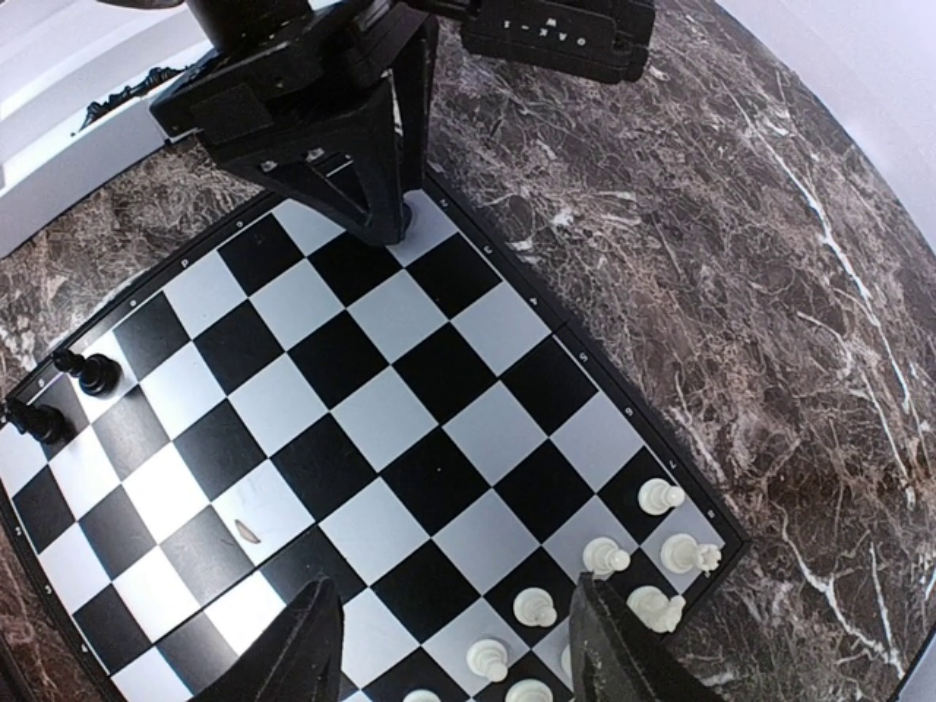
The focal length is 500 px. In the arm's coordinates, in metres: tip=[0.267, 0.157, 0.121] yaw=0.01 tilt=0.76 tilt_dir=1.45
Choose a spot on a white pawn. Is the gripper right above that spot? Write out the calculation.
White pawn: at (658, 496)
Where the gripper would land: (426, 559)
Offset right in the image ≈ 0.093 m
Offset up in the image ≈ 0.021 m
Image right, in the arm's axes = (cos(yaw), sin(yaw)) = (cos(0.01), sin(0.01)) = (1.000, 0.010)
Image up, in the arm's axes = (-sin(yaw), cos(yaw)) = (-0.010, 1.000)
Move = offset right × image right + offset up × image up = 0.093 × (1.000, 0.010) + 0.021 × (-0.010, 1.000) = (0.093, 0.022) m
New position = tip + move = (0.267, 0.157) + (0.093, 0.022) = (0.360, 0.179) m
Length of the move = √(0.093² + 0.022²) = 0.096 m
Lined up (within 0.02 m)? 0.096 ≥ 0.02, so no
